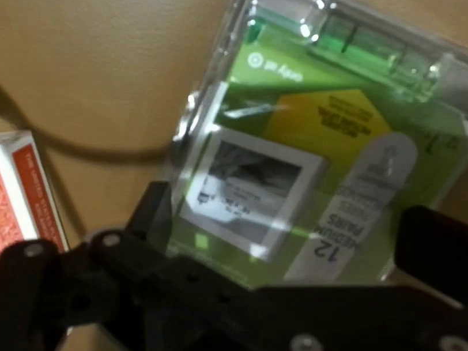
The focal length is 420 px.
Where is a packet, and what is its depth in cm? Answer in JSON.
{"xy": [323, 138], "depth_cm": 14.7}
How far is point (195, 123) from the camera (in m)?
0.17
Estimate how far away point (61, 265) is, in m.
0.10
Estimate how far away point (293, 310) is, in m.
0.09
